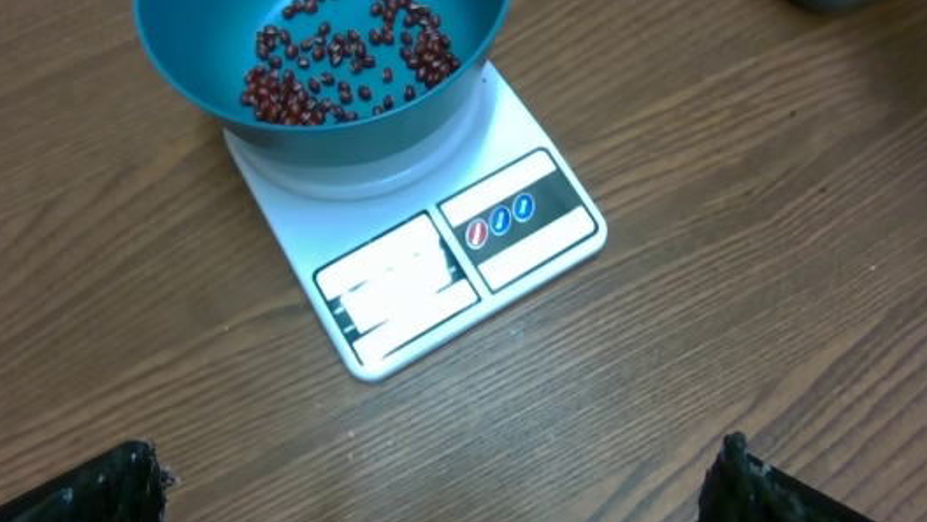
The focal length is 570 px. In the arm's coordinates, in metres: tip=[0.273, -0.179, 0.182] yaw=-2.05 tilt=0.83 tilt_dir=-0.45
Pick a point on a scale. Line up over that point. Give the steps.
Scale: pixel (425, 234)
Where the gripper would land: (448, 488)
Error right in the image ≈ -0.013 m
Error up in the image ≈ 0.122 m
Image right, in the arm's axes = (cos(yaw), sin(yaw)) = (cos(-2.05), sin(-2.05)) = (-0.461, -0.887)
Image up, in the arm's axes = (-sin(yaw), cos(yaw)) = (0.887, -0.461)
Move = error right * image right + error up * image up = -0.013 * (-0.461, -0.887) + 0.122 * (0.887, -0.461) = (0.114, -0.045) m
New position = tip + move = (0.273, -0.179) + (0.114, -0.045) = (0.387, -0.224) m
Length of the move = sqrt(0.114^2 + (-0.045)^2) = 0.123 m
Lined up before moving (within 0.02 m)? 0.123 >= 0.02, so no
